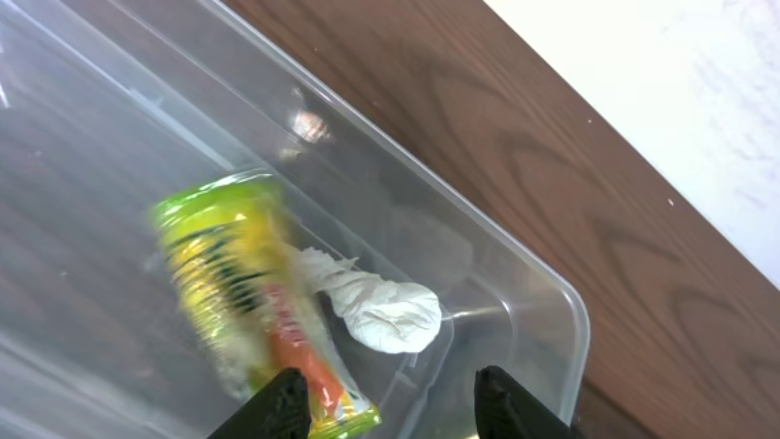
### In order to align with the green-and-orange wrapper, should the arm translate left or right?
left

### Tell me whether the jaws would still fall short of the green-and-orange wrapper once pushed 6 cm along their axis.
Yep

